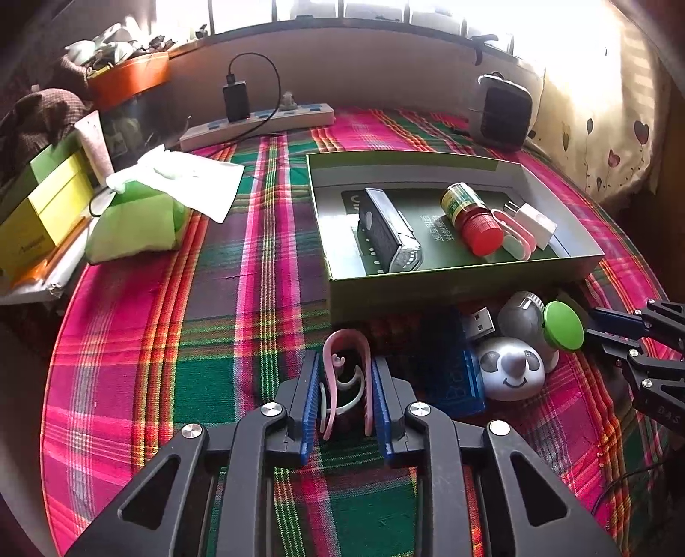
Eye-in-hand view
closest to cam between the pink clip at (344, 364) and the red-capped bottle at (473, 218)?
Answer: The pink clip.
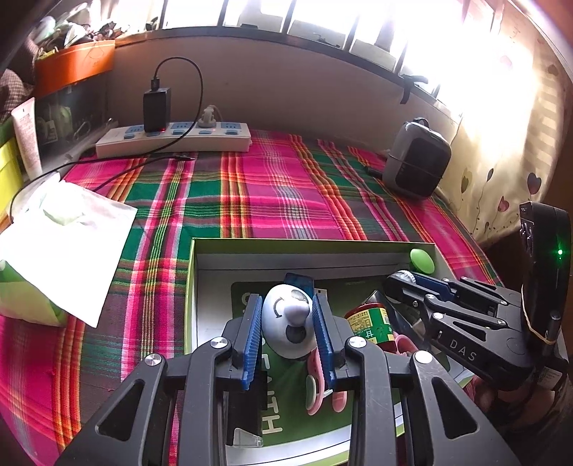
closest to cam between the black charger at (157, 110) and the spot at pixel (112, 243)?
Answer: The spot at pixel (112, 243).
